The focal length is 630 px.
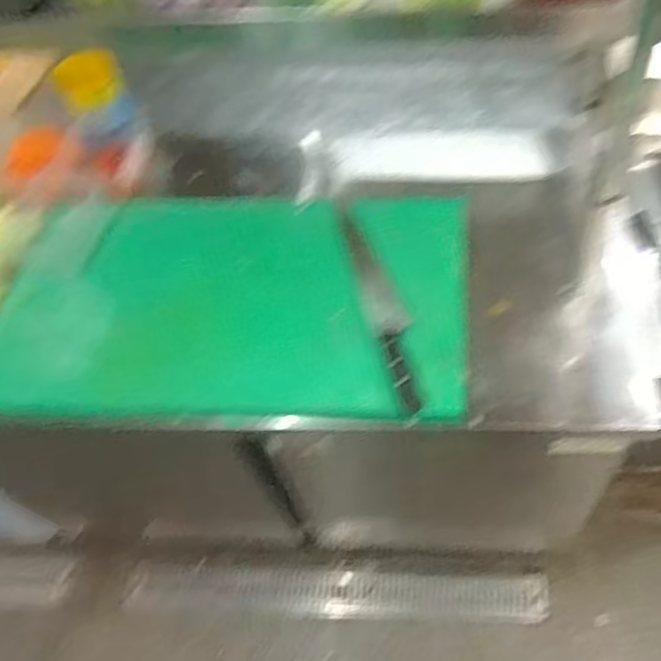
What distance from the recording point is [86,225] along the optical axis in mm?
1089

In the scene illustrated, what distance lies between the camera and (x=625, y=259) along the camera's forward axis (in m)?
0.936

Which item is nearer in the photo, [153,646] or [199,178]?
[199,178]

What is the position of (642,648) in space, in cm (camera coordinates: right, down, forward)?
(66.5, 68.0, 124.4)

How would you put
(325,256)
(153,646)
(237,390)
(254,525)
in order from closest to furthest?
1. (237,390)
2. (325,256)
3. (153,646)
4. (254,525)

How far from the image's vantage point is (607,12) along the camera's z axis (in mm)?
1022

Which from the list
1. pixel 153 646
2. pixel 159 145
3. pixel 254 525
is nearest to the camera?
pixel 159 145

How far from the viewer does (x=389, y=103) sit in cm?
120.9

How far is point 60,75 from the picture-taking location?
1.174 m

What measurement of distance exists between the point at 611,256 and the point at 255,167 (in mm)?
668

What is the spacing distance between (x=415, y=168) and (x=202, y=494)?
1021 mm

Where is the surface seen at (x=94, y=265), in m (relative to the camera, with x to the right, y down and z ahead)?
(-0.362, -0.098, 1.048)

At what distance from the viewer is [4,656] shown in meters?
1.675

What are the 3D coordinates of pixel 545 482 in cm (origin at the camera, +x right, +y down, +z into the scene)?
(49.1, 34.7, 137.6)

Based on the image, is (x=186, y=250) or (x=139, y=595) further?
(x=139, y=595)

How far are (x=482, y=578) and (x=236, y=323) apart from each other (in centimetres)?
86.9

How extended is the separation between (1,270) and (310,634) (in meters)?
0.944

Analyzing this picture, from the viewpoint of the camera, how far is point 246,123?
1.311 meters

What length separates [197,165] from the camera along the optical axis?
1203mm

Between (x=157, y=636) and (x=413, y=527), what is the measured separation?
0.588 meters

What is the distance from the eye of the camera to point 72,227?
1.083 m

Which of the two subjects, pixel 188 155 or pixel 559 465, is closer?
pixel 188 155

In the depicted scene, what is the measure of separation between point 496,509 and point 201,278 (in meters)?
0.862
